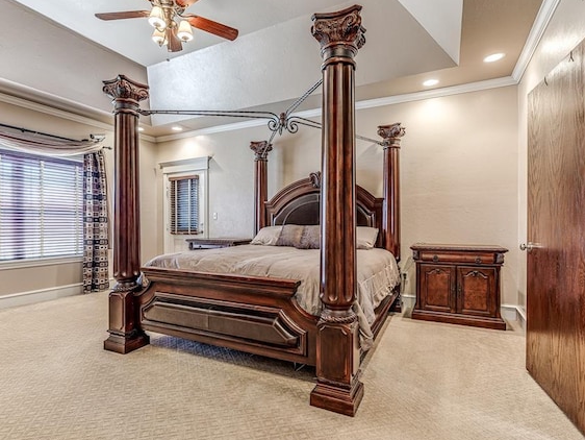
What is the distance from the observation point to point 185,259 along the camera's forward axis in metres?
2.74

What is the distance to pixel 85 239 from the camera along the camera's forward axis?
4.92 metres

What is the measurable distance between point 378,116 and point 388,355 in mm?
3161

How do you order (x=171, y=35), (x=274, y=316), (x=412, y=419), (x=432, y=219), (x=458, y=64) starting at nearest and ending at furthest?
(x=412, y=419)
(x=274, y=316)
(x=171, y=35)
(x=458, y=64)
(x=432, y=219)

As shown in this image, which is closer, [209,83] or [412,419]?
[412,419]

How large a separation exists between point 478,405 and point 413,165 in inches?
119

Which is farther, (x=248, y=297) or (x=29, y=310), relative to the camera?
(x=29, y=310)

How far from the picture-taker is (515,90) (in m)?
3.89

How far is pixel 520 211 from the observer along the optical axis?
373 centimetres

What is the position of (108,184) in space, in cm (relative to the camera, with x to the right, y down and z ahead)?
(-305, -59, 535)

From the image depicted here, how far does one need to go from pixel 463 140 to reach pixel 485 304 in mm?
1958

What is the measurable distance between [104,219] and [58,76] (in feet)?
6.83

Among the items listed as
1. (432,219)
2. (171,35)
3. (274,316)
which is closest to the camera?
(274,316)

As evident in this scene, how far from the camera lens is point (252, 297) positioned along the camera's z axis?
7.65ft

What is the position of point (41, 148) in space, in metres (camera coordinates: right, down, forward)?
(-3.46, -0.98, 4.43)

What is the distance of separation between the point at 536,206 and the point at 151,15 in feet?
10.8

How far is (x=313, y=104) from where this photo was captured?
4666mm

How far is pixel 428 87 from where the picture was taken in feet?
13.4

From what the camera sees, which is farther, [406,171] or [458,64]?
[406,171]

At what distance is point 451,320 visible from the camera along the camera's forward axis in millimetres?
3504

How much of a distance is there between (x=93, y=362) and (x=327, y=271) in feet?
6.59

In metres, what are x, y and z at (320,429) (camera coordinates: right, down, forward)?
(0.14, 1.10, 1.69)

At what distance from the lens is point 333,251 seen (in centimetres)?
193
